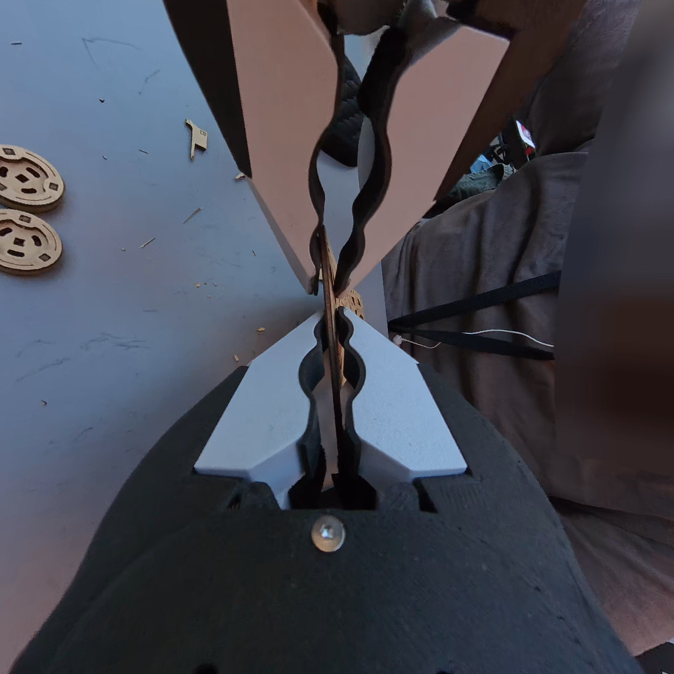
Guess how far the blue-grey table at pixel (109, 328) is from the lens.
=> 144 millimeters, roughly.
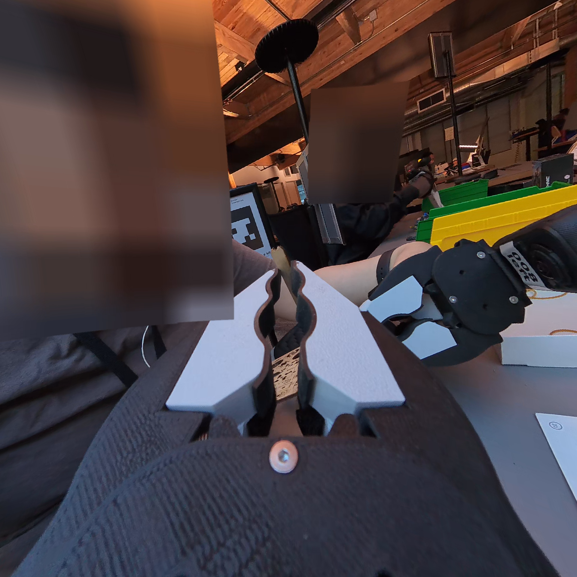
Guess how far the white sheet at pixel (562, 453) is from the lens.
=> 164 millimeters, roughly.
